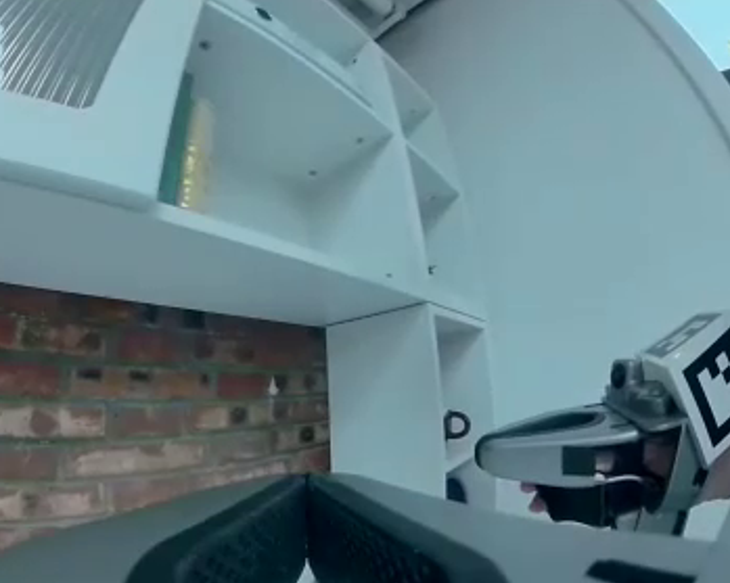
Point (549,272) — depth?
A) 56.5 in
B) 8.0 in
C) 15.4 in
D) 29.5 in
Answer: D
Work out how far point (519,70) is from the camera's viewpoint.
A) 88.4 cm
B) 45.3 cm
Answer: A
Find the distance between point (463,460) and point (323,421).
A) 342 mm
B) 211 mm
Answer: A
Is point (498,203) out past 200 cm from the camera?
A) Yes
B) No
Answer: B
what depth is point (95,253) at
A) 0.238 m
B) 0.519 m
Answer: A
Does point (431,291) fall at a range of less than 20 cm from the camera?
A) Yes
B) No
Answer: B
